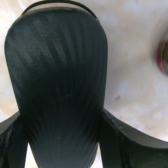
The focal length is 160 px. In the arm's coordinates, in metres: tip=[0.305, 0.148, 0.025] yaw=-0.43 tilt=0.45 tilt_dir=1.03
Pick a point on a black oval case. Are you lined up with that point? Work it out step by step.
Black oval case: pixel (57, 79)
Going straight down, the gripper lands at: (65, 109)
Error right in the picture ~ -0.006 m
Error up in the picture ~ 0.047 m
Picture right, in the arm's axes = (cos(yaw), sin(yaw)) = (cos(-0.43), sin(-0.43)) = (0.909, -0.417)
Picture up, in the arm's axes = (-sin(yaw), cos(yaw)) = (0.417, 0.909)
Move = error right * picture right + error up * picture up = -0.006 * (0.909, -0.417) + 0.047 * (0.417, 0.909) = (0.014, 0.045) m
Target = tip + move = (0.305, 0.148) + (0.014, 0.045) = (0.319, 0.193) m
Distance to move = sqrt(0.014**2 + 0.045**2) = 0.047 m
Lined up (within 0.02 m)? 0.047 >= 0.02, so no
